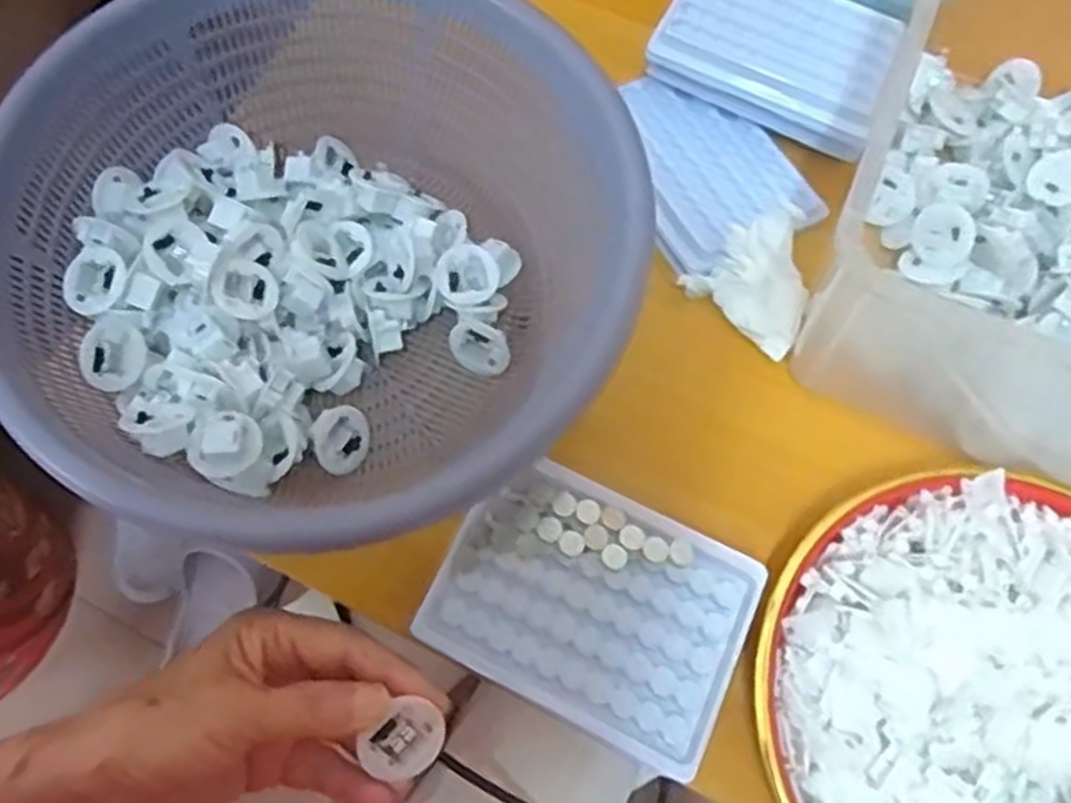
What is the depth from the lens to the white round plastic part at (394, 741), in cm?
32.3
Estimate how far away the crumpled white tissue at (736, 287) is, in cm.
46.9
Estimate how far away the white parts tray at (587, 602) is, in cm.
38.6
